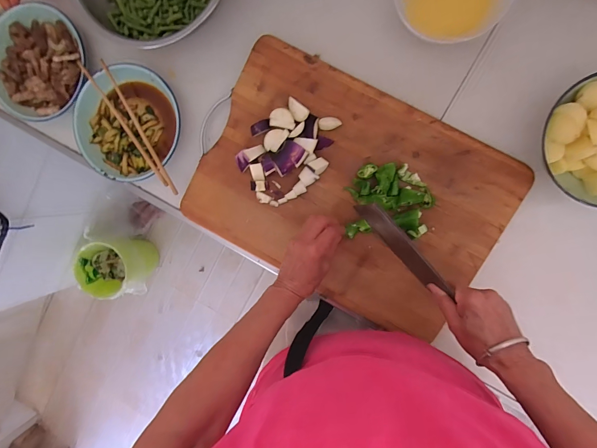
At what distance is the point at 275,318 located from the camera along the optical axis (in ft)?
1.335

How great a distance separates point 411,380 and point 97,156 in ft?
1.876

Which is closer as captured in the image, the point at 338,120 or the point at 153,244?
the point at 338,120

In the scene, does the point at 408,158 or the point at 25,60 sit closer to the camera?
the point at 408,158

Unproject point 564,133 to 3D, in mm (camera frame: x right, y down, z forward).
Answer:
(347, -118, 419)

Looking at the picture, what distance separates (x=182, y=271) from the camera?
1303mm

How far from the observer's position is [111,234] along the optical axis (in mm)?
1141

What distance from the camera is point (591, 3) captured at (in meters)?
0.466

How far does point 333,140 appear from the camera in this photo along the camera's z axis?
0.499 metres

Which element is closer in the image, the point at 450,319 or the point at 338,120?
the point at 450,319

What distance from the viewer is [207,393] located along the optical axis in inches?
12.87

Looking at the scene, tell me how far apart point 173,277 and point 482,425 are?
1.249 meters

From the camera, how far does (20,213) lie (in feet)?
2.736

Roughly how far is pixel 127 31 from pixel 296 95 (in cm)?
28.2

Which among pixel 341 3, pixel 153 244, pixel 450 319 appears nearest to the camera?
pixel 450 319

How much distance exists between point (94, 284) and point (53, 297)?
0.371m

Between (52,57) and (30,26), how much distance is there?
8.4 cm

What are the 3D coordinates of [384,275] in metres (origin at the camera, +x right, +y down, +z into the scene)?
(0.138, 0.083, 0.511)

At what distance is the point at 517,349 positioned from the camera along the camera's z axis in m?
0.350

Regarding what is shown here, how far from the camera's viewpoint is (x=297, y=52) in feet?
1.626

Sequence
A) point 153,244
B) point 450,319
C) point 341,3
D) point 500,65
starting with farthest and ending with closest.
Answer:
point 153,244, point 341,3, point 500,65, point 450,319

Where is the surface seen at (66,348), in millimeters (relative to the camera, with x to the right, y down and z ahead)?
(-992, 534, 1371)

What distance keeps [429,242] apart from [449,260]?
4.4 centimetres
